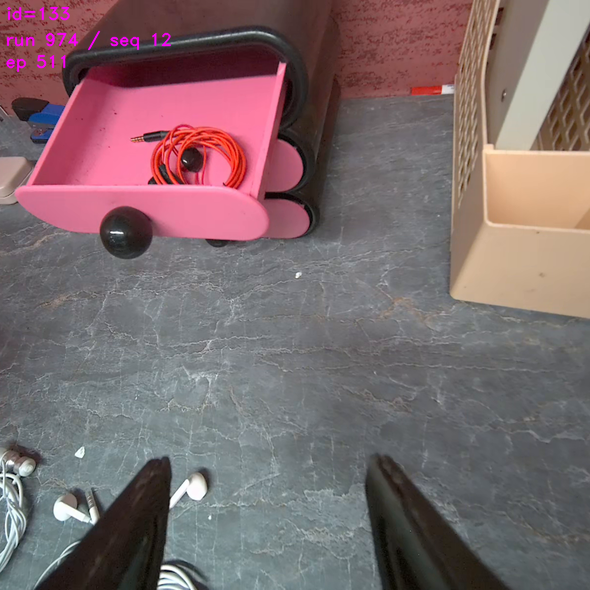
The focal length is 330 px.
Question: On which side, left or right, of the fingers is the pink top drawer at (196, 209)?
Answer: left

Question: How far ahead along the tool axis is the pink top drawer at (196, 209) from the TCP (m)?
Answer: 0.128 meters

